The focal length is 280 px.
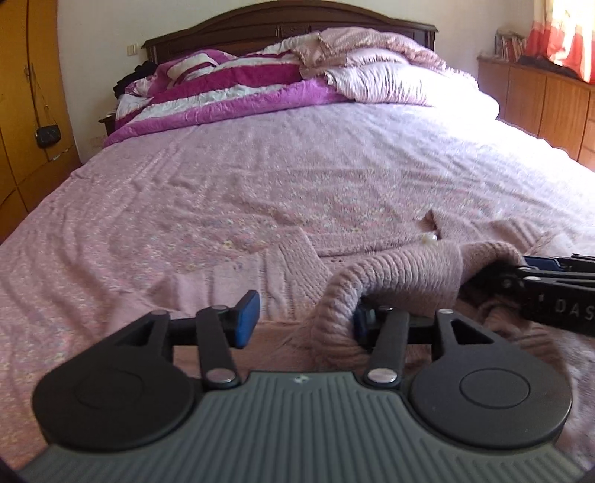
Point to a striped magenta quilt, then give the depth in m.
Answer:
(231, 93), 1.196 m

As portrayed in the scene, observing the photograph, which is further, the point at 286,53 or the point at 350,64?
the point at 286,53

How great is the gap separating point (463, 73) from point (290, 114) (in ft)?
3.026

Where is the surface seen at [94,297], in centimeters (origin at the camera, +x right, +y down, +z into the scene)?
(-21.0, 6.9, 21.6)

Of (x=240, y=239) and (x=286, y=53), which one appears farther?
(x=286, y=53)

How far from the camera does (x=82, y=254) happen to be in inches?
11.11

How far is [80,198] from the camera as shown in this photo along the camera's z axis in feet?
1.543

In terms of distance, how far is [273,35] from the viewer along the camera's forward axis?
1.522m

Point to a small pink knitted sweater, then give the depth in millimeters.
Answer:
(405, 271), 119 millimeters

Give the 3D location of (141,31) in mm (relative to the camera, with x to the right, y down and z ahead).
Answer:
(-1190, -1471, 1394)

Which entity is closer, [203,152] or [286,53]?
[203,152]

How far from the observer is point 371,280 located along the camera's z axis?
115mm

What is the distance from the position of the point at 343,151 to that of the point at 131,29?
6.884 ft

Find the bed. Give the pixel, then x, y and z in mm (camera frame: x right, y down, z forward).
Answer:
(260,178), at (-65, -79, 424)

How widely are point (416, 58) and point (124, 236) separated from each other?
1.368 m

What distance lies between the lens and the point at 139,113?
4.441ft

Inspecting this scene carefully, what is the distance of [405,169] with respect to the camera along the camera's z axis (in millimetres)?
433

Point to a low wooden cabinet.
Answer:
(539, 97)

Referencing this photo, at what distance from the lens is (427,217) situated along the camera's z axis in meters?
0.289

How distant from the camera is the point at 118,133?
945mm

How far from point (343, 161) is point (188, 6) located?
1934 millimetres
